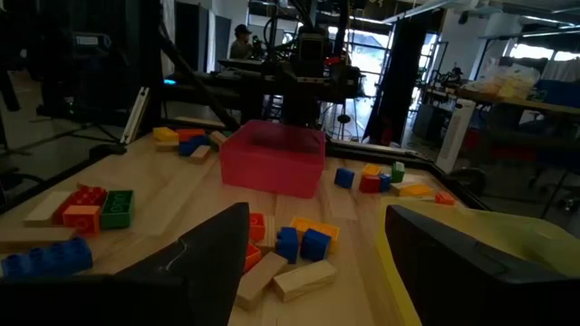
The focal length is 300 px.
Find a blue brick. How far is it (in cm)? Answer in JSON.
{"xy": [314, 247], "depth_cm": 35.1}
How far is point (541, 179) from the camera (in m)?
3.387
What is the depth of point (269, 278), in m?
0.309
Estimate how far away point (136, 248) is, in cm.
34.0
